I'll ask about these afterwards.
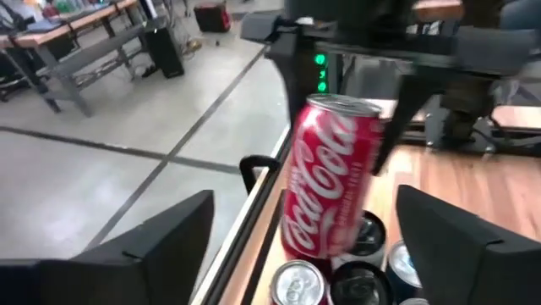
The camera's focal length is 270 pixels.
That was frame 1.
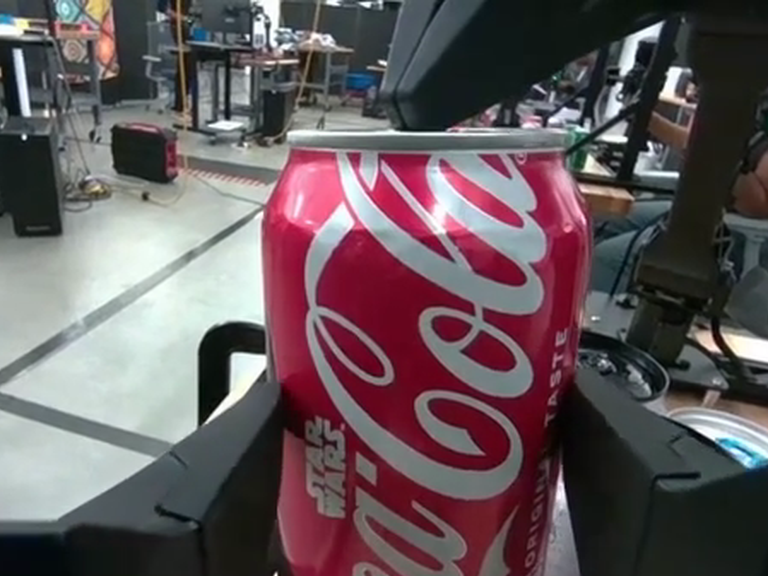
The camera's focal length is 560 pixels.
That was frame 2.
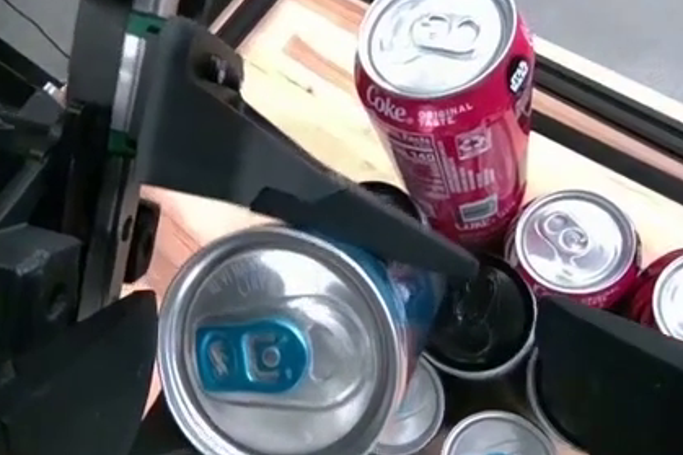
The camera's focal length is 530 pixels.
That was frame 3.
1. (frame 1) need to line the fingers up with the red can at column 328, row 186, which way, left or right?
Right.
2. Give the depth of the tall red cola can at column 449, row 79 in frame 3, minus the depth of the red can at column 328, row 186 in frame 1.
-4.1 cm.
